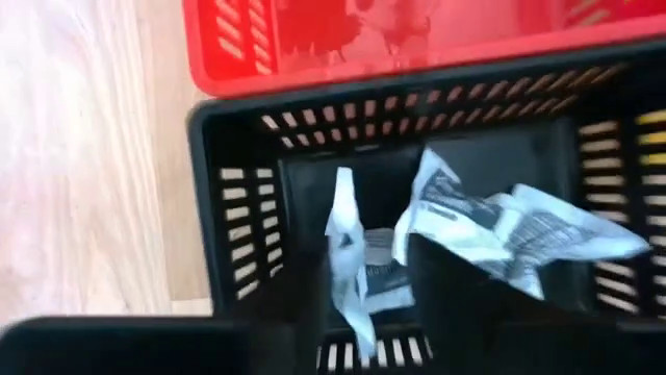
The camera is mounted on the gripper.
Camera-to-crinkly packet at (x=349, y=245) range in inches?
5.2
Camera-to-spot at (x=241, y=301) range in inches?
2.5
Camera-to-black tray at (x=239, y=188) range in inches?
4.7
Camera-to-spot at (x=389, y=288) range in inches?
5.5
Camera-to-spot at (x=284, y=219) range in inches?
5.9
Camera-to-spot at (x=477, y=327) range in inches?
2.4
